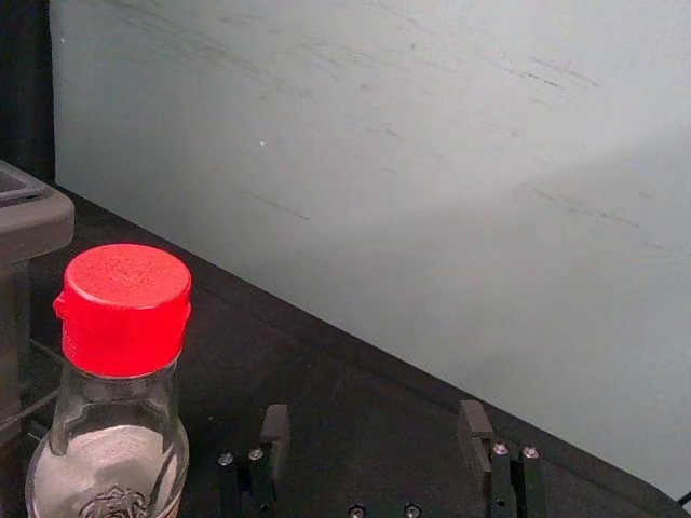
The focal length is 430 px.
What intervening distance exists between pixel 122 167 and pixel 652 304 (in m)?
0.910

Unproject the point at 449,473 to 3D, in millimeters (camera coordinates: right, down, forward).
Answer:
(76, 154, 305)

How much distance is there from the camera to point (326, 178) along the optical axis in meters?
0.675

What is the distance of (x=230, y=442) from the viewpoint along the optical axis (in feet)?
0.890

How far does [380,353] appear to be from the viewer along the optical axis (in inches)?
15.45

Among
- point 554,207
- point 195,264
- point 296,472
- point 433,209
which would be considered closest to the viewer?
point 296,472

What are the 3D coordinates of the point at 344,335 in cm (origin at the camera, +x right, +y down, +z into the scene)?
(0.0, 7.0, 39.9)

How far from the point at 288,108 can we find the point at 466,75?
265mm

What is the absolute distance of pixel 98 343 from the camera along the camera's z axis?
98mm

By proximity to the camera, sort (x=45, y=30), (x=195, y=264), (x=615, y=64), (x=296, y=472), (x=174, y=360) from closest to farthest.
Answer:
(x=174, y=360)
(x=296, y=472)
(x=195, y=264)
(x=615, y=64)
(x=45, y=30)

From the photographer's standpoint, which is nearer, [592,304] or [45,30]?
[592,304]

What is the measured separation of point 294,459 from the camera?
0.276m

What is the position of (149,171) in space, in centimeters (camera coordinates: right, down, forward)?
(-36.2, -16.5, 78.3)

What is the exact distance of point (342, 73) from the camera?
0.605 meters

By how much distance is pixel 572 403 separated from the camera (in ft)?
2.244

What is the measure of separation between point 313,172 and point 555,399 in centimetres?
54.1

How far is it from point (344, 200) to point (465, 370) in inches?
13.98

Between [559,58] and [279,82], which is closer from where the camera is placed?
[559,58]

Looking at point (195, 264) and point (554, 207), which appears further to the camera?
point (554, 207)

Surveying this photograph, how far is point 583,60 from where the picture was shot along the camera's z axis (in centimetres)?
50.8

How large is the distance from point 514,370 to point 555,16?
1.676ft

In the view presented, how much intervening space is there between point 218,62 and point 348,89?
21.7 centimetres

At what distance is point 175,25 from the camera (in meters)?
0.661
